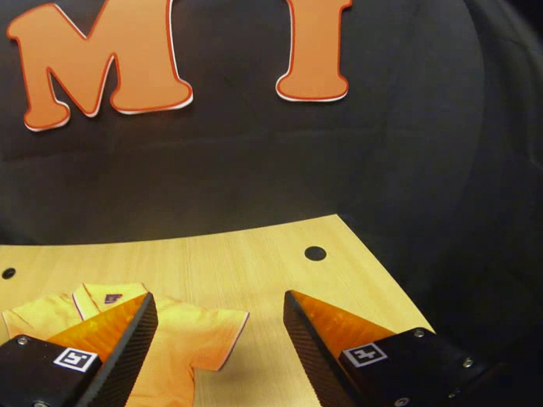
How much depth separates the point at x=45, y=50 from the point at x=316, y=161? (Unit: mm) Answer: 338 mm
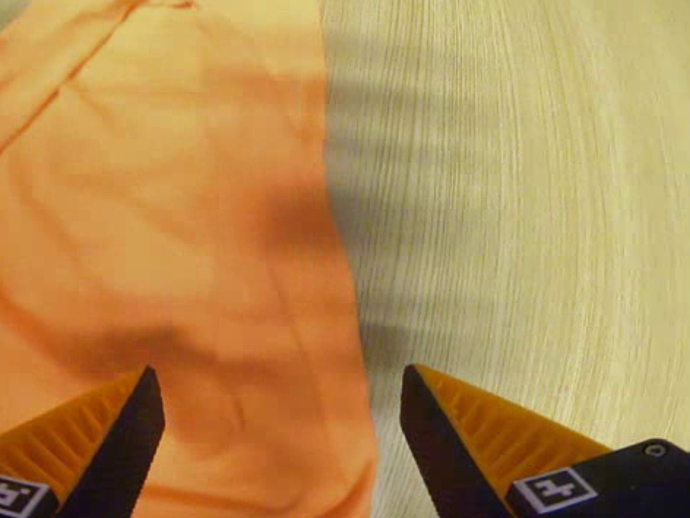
How much depth separates the point at x=103, y=220 from the point at x=182, y=47? (Unit: mm) Answer: 33 mm
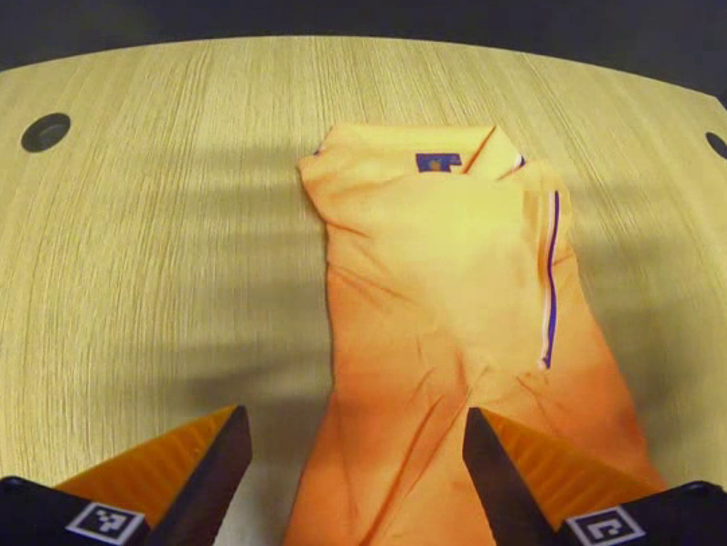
How much depth separates the point at x=499, y=276 from the point at x=593, y=96? (Unit: mm) Answer: 132 mm
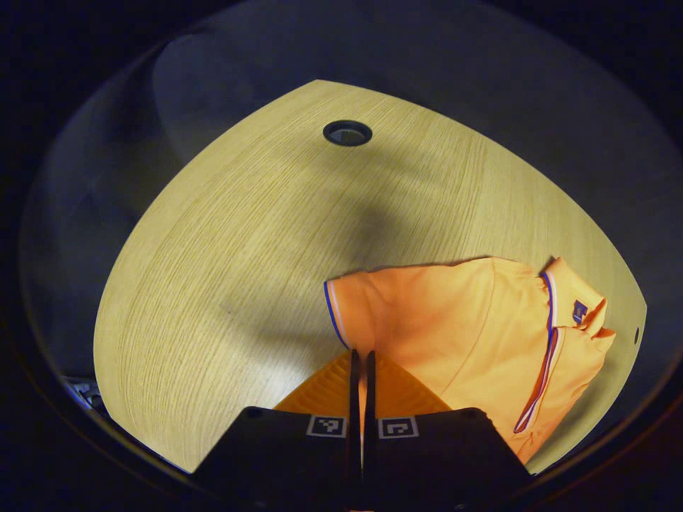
How much depth separates the point at x=319, y=328 from the point at x=383, y=94? (Unit: mm) Answer: 105 mm
